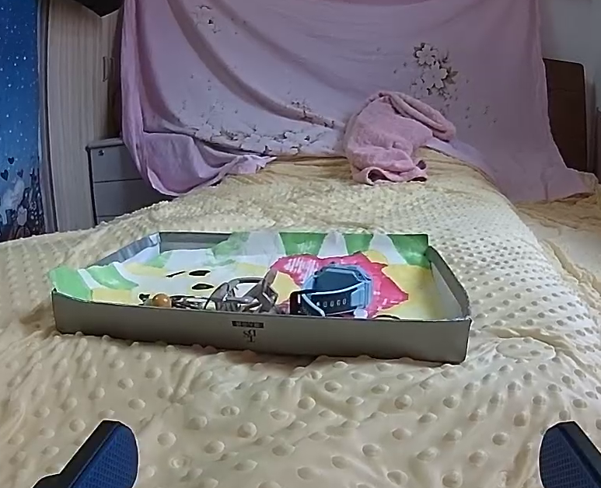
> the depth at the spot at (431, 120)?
1.44 meters
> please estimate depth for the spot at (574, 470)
0.08 meters
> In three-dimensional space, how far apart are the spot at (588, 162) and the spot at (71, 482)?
2.01 meters
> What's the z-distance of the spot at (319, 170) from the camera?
1.46 meters
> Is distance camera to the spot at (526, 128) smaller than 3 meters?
yes
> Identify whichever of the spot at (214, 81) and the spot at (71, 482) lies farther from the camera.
the spot at (214, 81)
